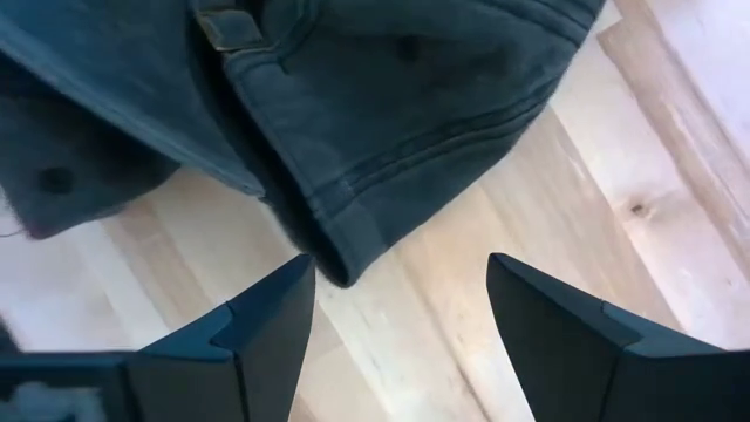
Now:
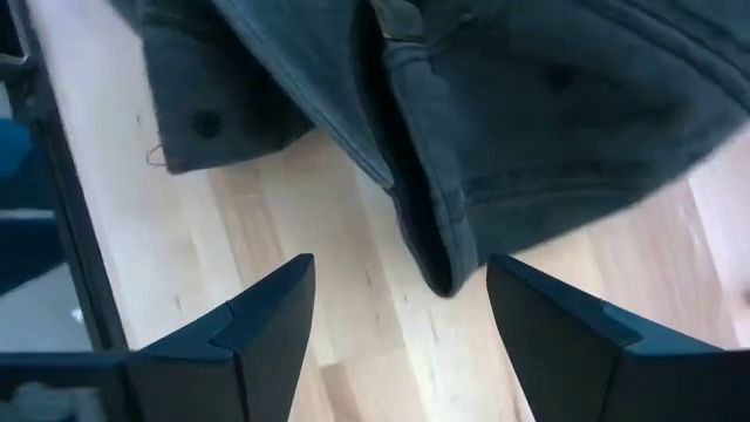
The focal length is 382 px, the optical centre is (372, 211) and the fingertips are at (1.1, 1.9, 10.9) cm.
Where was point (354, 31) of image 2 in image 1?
[191, 51]
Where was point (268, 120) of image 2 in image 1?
[132, 160]
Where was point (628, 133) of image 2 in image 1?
[480, 84]
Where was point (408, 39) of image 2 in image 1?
[246, 46]
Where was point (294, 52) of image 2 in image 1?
[122, 89]
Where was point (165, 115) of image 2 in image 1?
[6, 183]
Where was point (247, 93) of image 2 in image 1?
[96, 140]
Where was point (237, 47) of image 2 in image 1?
[61, 97]
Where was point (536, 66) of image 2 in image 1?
[385, 43]
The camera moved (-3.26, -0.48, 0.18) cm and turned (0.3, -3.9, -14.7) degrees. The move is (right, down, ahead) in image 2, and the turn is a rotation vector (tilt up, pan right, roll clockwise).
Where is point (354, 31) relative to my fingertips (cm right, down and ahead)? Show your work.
Match in image 1: (191, 51)
Lens distortion: small
Without the rotation = (191, 51) rotated by (-0.3, 3.9, 14.7) degrees = (266, 21)
Parallax in x = 266 - 354 = -88 px
Pixels from centre = 266 - 372 = -106 px
Depth = (focal length × move right - pixels from centre × move ahead) / parallax = (382 × (-3.26) - (-106) × 0.18) / (-88) = (-1245.32 - (-19.08)) / (-88) = -1226.24 / (-88) = 13.9 cm
Right of the camera = (x - centre x) × depth / focal length = (354 - 372) × 13.9 / 382 = -0.7 cm
Down from the camera = (y - centre y) × depth / focal length = (31 - 211) × 13.9 / 382 = -6.5 cm
Offset = (right, down, depth) - fingertips = (-0.7, -6.5, 13.9) - (1.1, 1.9, 10.9) = (-1.8, -8.4, 3.0) cm
Would closing now pinch that exact spot? no
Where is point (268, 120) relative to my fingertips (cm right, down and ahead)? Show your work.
Match in image 1: (132, 160)
Lens distortion: small
Without the rotation = (132, 160) rotated by (-0.3, 3.9, 14.7) degrees = (186, 110)
Parallax in x = 186 - 268 = -82 px
Pixels from centre = 186 - 372 = -186 px
Depth = (focal length × move right - pixels from centre × move ahead) / parallax = (382 × (-3.26) - (-186) × 0.18) / (-82) = (-1245.32 - (-33.48)) / (-82) = -1211.84 / (-82) = 14.8 cm
Right of the camera = (x - centre x) × depth / focal length = (268 - 372) × 14.8 / 382 = -4.0 cm
Down from the camera = (y - centre y) × depth / focal length = (120 - 211) × 14.8 / 382 = -3.5 cm
Offset = (right, down, depth) - fingertips = (-4.0, -3.5, 14.8) - (1.1, 1.9, 10.9) = (-5.1, -5.4, 3.9) cm
Would closing now pinch that exact spot? no
